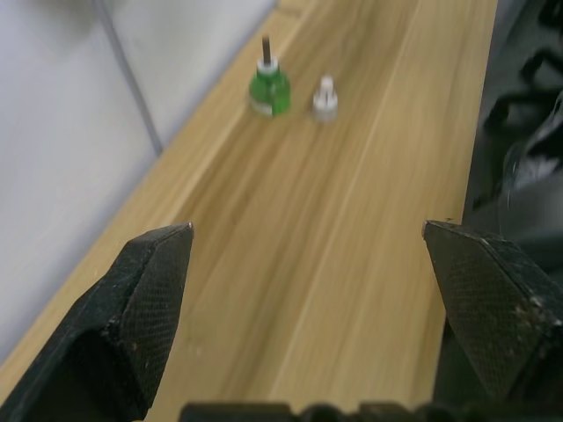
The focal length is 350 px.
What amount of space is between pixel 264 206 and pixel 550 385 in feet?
0.872

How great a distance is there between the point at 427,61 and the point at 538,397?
0.440 meters

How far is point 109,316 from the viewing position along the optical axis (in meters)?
0.060

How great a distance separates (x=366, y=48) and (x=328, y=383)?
15.61 inches

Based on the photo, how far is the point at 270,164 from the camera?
0.345 m

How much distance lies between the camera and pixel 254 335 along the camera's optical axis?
0.254m

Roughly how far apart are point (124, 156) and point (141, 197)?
4.1 cm

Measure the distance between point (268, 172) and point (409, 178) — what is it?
0.133 meters

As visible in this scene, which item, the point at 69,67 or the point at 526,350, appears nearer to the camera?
the point at 526,350

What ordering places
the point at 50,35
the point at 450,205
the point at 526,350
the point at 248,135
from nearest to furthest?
the point at 526,350
the point at 50,35
the point at 450,205
the point at 248,135

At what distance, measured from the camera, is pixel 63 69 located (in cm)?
23.8

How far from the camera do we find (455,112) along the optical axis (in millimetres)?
366

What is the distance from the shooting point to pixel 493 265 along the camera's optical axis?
0.073 m

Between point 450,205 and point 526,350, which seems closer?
point 526,350

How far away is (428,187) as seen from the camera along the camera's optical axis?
313mm

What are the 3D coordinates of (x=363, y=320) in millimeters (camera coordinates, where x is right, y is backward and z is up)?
(64, -253, -83)

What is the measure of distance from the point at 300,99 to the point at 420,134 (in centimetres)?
13.7

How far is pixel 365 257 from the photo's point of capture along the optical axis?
28.0cm

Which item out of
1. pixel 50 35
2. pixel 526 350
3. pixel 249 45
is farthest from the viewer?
pixel 249 45

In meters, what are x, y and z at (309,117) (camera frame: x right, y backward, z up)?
(0.035, -0.379, 0.098)

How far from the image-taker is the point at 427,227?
108mm

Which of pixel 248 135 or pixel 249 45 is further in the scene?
pixel 249 45

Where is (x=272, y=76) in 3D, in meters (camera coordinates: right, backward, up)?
(-0.004, -0.339, 0.128)
